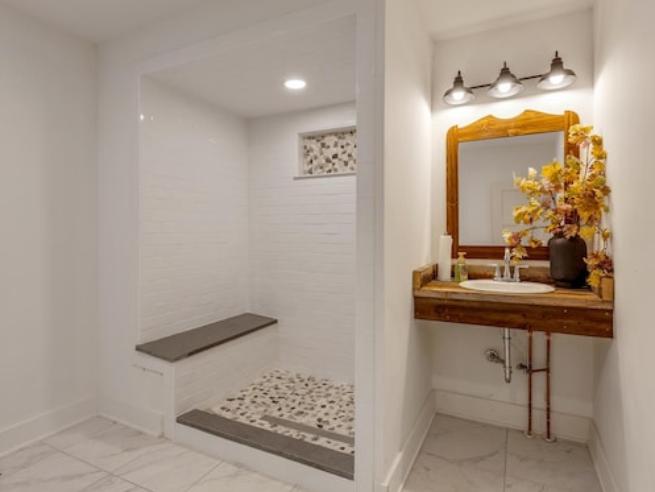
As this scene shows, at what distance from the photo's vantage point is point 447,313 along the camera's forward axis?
2.07 meters

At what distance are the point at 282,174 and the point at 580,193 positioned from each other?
7.14ft

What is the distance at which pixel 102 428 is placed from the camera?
2.40 m

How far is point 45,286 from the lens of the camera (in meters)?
2.29

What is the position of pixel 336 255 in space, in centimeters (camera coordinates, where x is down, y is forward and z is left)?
(7, 305, -7)

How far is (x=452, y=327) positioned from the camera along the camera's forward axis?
2.59 meters

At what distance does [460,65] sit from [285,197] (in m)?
1.67

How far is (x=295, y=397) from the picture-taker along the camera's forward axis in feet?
9.04

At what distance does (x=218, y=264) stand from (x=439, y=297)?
6.17 ft

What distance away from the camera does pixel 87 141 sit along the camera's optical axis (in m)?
2.48

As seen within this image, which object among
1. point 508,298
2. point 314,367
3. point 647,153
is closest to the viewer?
point 647,153

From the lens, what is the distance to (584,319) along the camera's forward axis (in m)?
1.82

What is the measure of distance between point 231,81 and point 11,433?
249 cm

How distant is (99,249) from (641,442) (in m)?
3.00

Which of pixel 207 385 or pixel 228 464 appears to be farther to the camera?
pixel 207 385

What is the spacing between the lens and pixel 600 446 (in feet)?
6.56

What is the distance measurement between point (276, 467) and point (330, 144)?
2340 mm

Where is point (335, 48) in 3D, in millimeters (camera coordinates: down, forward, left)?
(-1103, 2061, -43)

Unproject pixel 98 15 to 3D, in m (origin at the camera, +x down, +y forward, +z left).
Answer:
(-1.38, 2.18, 1.37)

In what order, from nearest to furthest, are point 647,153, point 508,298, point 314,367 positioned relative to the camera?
point 647,153 < point 508,298 < point 314,367

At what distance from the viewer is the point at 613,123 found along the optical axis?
176cm

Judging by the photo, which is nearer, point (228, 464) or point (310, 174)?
point (228, 464)

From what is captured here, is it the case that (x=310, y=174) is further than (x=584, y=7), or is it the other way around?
(x=310, y=174)
